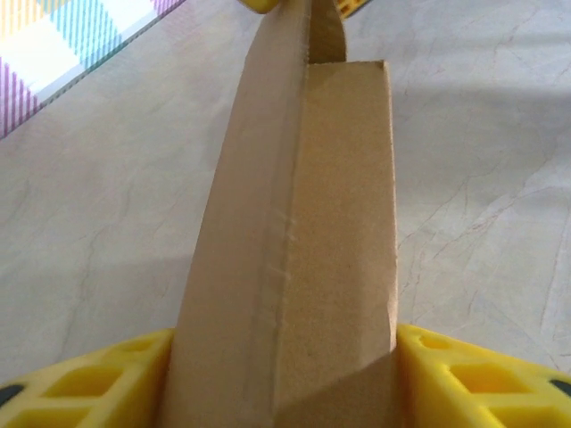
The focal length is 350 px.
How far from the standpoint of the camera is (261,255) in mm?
79

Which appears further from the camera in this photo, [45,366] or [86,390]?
[45,366]

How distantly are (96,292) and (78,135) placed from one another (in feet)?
0.80

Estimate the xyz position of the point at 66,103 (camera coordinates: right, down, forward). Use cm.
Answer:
(-30.2, -15.7, 49.0)

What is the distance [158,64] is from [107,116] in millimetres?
118

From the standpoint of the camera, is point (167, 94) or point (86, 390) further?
point (167, 94)

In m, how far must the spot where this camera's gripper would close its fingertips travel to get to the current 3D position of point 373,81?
0.10

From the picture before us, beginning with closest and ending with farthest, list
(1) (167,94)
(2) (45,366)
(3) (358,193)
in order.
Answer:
(3) (358,193) < (2) (45,366) < (1) (167,94)

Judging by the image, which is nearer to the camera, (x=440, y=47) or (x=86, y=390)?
(x=86, y=390)

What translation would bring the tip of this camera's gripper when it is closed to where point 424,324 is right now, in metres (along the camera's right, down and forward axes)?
(0.091, 0.034, 0.129)

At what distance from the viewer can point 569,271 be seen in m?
0.22

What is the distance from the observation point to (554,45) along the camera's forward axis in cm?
35.9

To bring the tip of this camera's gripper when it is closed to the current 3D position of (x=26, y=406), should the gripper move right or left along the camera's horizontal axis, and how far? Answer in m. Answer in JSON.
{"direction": "left", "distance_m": 0.043}

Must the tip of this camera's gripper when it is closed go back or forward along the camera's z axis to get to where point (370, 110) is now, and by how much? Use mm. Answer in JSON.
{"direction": "forward", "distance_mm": 25}

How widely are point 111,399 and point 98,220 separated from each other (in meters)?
0.31

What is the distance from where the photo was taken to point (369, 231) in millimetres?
93

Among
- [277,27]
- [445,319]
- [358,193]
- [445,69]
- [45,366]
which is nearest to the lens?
[358,193]

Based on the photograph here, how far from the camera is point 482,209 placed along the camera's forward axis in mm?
262

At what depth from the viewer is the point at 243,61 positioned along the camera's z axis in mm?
463

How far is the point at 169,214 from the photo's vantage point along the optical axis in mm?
322

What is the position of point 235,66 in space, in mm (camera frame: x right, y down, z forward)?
(-59, -195, 459)

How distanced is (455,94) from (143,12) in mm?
543

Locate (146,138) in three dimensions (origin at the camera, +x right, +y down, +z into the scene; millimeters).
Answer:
(-153, -88, 401)

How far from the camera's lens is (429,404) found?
7.1 cm

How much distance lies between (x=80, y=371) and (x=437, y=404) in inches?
2.82

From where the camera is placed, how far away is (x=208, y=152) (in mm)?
365

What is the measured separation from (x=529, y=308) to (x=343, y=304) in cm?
19.5
